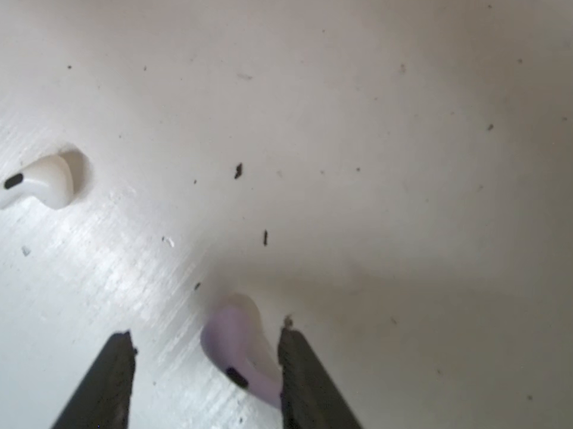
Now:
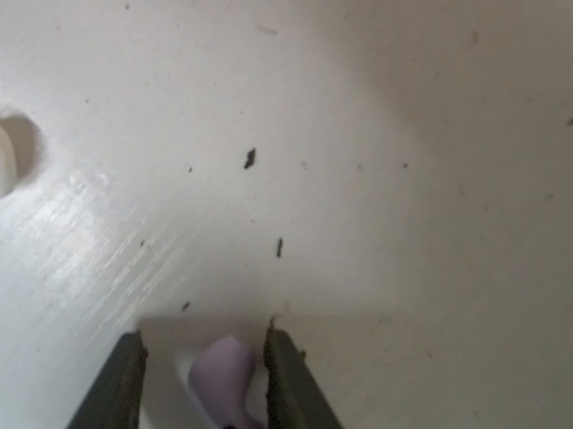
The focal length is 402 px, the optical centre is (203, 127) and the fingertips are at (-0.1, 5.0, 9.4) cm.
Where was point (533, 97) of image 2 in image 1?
[456, 110]
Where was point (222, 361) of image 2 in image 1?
[226, 323]
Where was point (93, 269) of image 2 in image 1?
[128, 260]
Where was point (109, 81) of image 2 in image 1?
[135, 122]
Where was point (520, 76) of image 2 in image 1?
[444, 95]
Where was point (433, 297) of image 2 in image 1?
[391, 272]
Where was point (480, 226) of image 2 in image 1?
[424, 214]
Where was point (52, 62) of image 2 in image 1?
[95, 111]
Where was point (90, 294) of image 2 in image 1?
[127, 279]
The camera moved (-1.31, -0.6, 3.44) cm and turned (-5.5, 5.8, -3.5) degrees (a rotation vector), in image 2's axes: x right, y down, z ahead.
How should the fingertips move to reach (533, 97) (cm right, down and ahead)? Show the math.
Match in image 1: (456, 110)
Lens distortion: small
Corrected for the turn = (456, 110) rotated by (5.5, -5.8, 3.5) degrees = (406, 87)
Shift in x = 406 − 533 = -127 px
Pixels from centre = 406 − 203 = 203 px
Depth = (focal length × move right − pixels from centre × move ahead) / shift = (402 × (-1.31) − 203 × 3.44) / (-127) = (-526.62 − 698.32) / (-127) = -1224.94 / (-127) = 9.6 cm
Right of the camera = (x − centre x) × depth / focal length = (533 − 203) × 9.6 / 402 = 7.9 cm
Down from the camera = (y − centre y) × depth / focal length = (97 − 127) × 9.6 / 402 = -0.7 cm
From the fingertips = (right, down, depth) − fingertips = (7.9, -0.7, 9.6) − (-0.1, 5.0, 9.4) = (8.0, -5.7, 0.2) cm
If I closed now, would that point be between the fingertips? no
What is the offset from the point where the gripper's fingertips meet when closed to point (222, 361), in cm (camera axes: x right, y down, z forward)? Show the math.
Match in image 1: (226, 323)
Lens distortion: small
Corrected for the turn = (226, 323) rotated by (5.5, -5.8, 3.5) degrees = (175, 277)
Shift in y = 277 − 361 = -84 px
Pixels from centre = 277 − 127 = 150 px
Depth = (focal length × move down − pixels from centre × move ahead) / shift = (402 × (-0.6) − 150 × 3.44) / (-84) = (-241.2 − 516) / (-84) = -757.2 / (-84) = 9.0 cm
Right of the camera ≈ 0.4 cm
Down from the camera ≈ 4.9 cm
From the fingertips = (right, down, depth) − fingertips = (0.4, 4.9, 9.0) − (-0.1, 5.0, 9.4) = (0.5, -0.1, -0.4) cm
If I closed now, would that point be between the fingertips? yes
